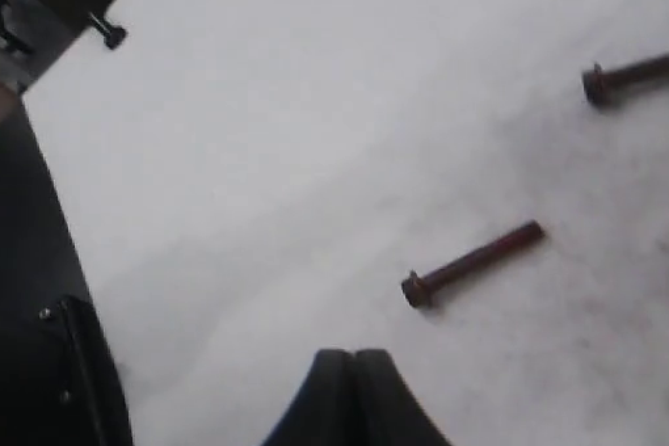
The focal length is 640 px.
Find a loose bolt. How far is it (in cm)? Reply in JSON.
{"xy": [472, 263], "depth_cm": 31.8}
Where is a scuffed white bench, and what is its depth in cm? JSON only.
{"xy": [325, 92], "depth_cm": 43.1}
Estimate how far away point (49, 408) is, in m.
0.41
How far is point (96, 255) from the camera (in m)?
0.48
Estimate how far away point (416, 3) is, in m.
0.42
